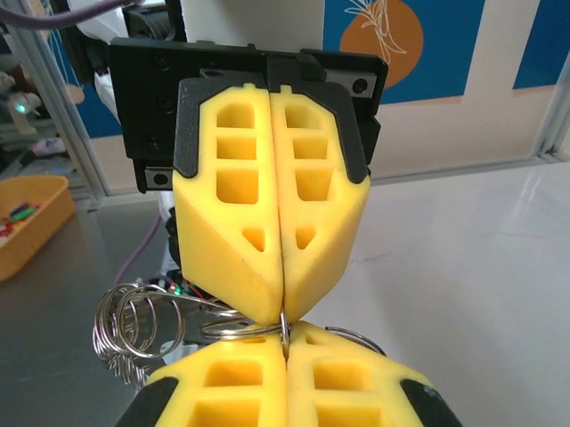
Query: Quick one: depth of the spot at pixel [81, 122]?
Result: 663 millimeters, roughly.
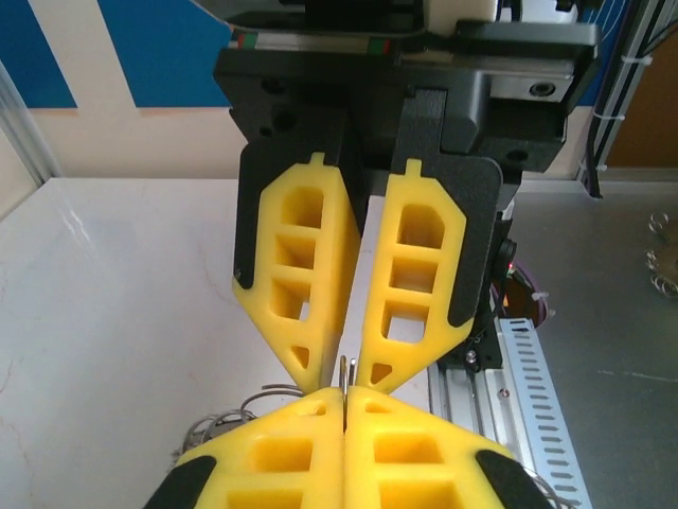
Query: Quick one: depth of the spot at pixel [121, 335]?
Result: 512 millimeters, roughly.
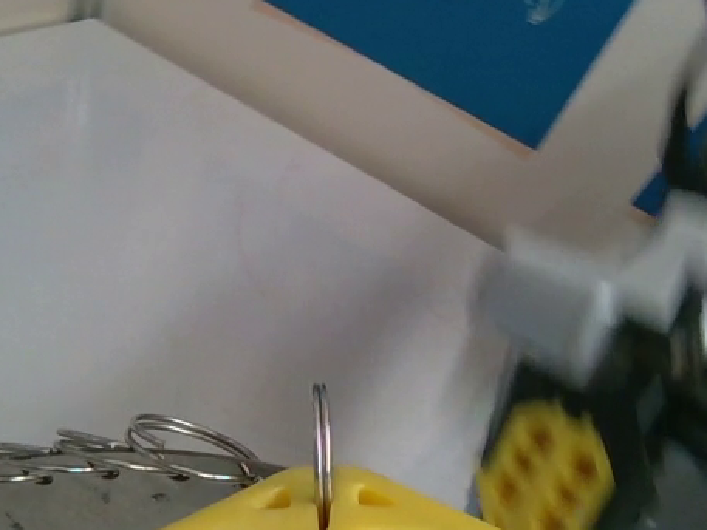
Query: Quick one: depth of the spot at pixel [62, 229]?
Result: 520 millimeters, roughly.
